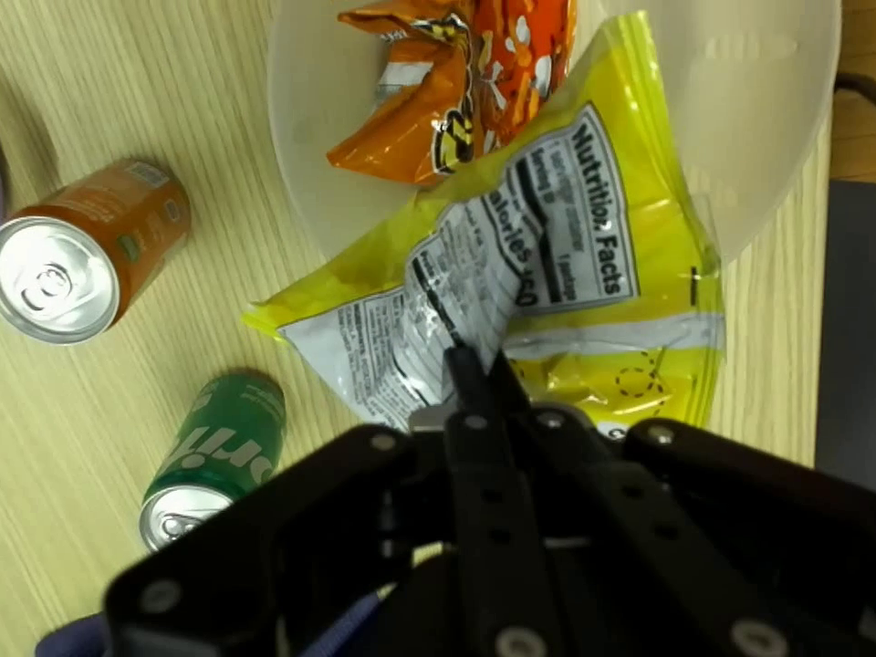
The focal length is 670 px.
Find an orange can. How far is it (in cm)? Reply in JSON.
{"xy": [78, 252], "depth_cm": 25.8}
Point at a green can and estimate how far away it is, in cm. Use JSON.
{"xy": [224, 457], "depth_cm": 31.5}
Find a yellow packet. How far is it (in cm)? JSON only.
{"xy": [545, 258], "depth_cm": 15.5}
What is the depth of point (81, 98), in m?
0.330
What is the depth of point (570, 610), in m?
0.085
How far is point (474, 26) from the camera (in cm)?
27.1
